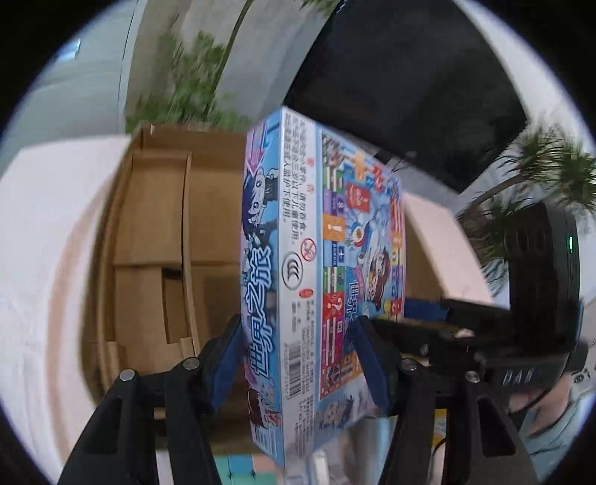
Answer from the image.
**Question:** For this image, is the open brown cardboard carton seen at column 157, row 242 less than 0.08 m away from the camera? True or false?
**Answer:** False.

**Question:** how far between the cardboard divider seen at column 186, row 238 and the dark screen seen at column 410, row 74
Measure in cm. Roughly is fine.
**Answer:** roughly 77 cm

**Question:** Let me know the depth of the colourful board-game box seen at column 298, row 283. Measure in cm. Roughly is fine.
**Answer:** Its depth is about 10 cm.

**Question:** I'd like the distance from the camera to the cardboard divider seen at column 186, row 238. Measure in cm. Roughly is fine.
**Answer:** I'd say 19 cm.

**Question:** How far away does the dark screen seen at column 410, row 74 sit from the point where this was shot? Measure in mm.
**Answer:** Depth: 486 mm.

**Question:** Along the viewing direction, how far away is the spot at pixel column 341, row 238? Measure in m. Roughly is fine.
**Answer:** The camera is 0.12 m from the spot at pixel column 341, row 238.

